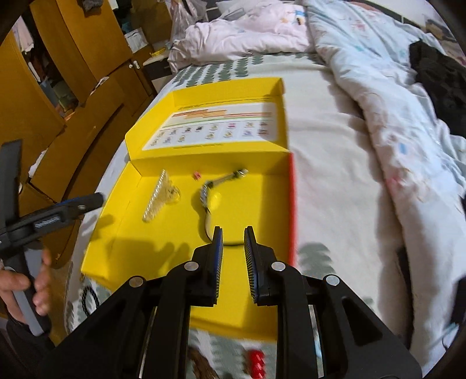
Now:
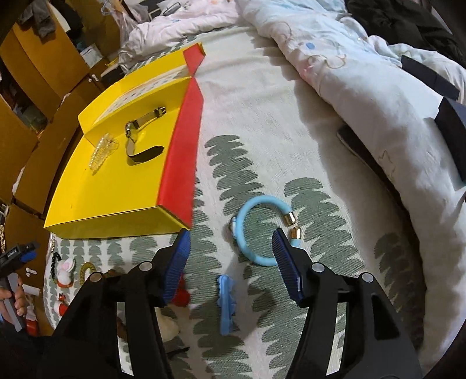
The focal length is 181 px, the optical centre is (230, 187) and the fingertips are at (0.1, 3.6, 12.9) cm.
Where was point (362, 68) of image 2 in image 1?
[438, 211]
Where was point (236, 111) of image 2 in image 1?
[326, 209]
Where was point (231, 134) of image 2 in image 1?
[321, 242]
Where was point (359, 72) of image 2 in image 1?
[435, 216]
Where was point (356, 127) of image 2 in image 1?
[412, 263]
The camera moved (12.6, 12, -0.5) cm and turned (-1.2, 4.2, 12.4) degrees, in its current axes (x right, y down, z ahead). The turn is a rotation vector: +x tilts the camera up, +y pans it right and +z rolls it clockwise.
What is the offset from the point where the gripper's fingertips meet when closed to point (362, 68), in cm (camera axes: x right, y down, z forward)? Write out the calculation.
Same point in image 1: (438, 211)
Lens distortion: too large to triangulate
Depth by eye ≈ 14.7 cm
Right of the camera ≈ 17.1 cm
Down from the camera ≈ -15.3 cm
Offset = (right, down, depth) − fingertips = (17.1, -15.3, 14.7) − (0.1, 3.6, 12.9) = (17.0, -18.9, 1.8) cm
Would the fingertips close on that exact spot? no
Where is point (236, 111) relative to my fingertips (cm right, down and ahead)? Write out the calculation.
Same point in image 1: (326, 209)
Lens distortion: too large to triangulate
Depth by eye ≈ 26.9 cm
Right of the camera ≈ 1.0 cm
Down from the camera ≈ -12.0 cm
Offset = (right, down, depth) − fingertips = (1.0, -12.0, 26.9) − (0.1, 3.6, 12.9) = (0.9, -15.6, 14.0) cm
Would the fingertips close on that exact spot? no
